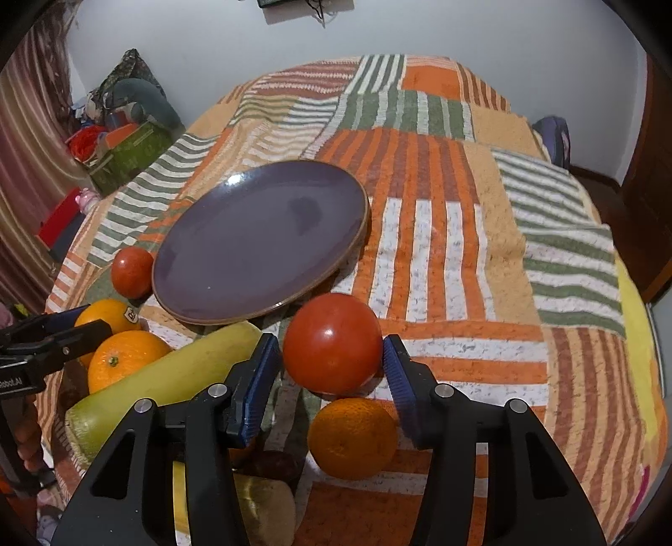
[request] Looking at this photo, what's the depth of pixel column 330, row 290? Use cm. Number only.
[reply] 16.1
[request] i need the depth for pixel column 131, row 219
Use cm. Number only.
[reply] 29.9
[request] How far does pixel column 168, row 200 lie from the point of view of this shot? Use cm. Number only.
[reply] 31.7
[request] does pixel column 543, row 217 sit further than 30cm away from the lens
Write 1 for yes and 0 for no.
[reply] 0
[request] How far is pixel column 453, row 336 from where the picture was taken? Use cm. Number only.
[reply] 12.4
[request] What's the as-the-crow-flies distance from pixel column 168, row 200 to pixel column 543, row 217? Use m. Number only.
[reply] 0.458
